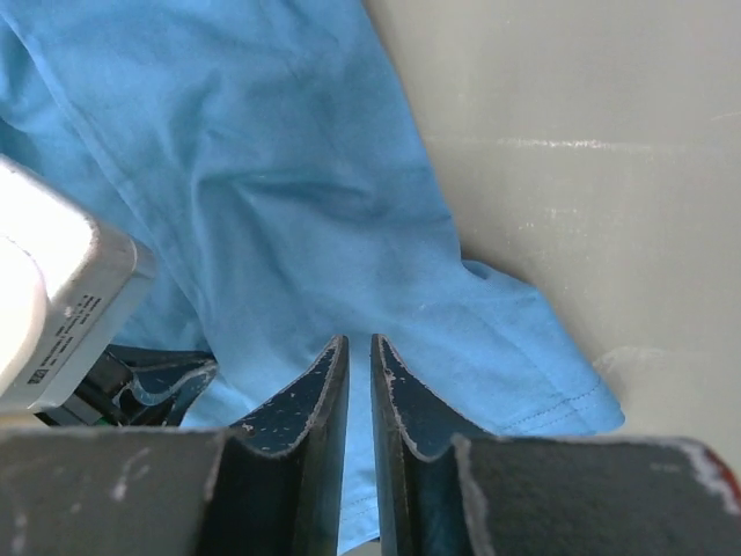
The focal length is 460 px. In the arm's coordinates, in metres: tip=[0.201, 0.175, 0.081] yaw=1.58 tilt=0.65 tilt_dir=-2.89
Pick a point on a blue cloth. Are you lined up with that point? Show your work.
Blue cloth: at (240, 133)
Where the gripper would land if lowered vertically: (384, 293)
Gap right in the image ~ -0.063 m
Gap up in the image ~ 0.070 m
Image right, in the arm's axes = (cos(yaw), sin(yaw)) = (cos(1.58), sin(1.58)) = (-0.009, 1.000)
Image up, in the arm's axes = (-sin(yaw), cos(yaw)) = (-1.000, -0.009)
Move = gap right * image right + gap up * image up = -0.063 * (-0.009, 1.000) + 0.070 * (-1.000, -0.009) = (-0.069, -0.064) m
Target = tip + move = (0.201, 0.175) + (-0.069, -0.064) = (0.132, 0.111) m
Length of the move = sqrt((-0.069)**2 + (-0.064)**2) = 0.094 m
Lined up (within 0.02 m)? 0.094 >= 0.02, so no
